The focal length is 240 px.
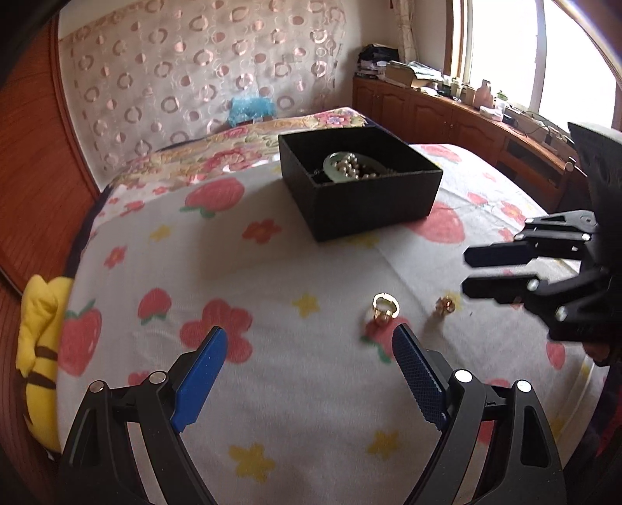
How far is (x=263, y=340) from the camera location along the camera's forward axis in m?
0.149

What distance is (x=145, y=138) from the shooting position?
4.570 feet

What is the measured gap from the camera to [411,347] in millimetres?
91

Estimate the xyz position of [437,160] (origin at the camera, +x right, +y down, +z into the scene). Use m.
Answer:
(0.207, -0.169, 0.324)

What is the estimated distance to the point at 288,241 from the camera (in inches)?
8.18

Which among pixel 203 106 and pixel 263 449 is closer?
pixel 263 449

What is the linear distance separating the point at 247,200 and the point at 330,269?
0.427ft

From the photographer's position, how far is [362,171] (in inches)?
10.06

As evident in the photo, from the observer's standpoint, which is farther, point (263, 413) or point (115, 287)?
point (115, 287)

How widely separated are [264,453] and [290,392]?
42 mm

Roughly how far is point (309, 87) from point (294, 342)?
2.163 meters

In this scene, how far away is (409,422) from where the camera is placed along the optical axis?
11.0 centimetres

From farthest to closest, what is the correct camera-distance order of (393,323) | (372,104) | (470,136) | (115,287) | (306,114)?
(306,114) > (372,104) > (470,136) > (115,287) > (393,323)

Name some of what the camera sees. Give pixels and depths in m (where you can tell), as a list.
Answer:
- flowered cloth (272, 272): 0.186 m
- yellow plush toy (39, 342)
- black open box (373, 206): 0.191 m
- green bangle (334, 165)
- gold ring (385, 309)

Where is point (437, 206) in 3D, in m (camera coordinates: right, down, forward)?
(0.144, -0.066, 0.240)

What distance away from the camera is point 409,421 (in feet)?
0.361

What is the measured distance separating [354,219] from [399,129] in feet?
5.930

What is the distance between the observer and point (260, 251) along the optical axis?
20.0 centimetres
